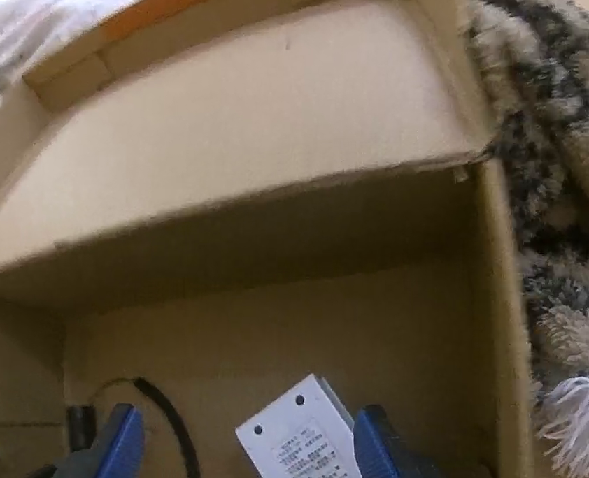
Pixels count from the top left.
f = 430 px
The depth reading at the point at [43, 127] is 0.297 metres.
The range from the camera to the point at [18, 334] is 0.239 metres.
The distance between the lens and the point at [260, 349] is 0.222 metres.
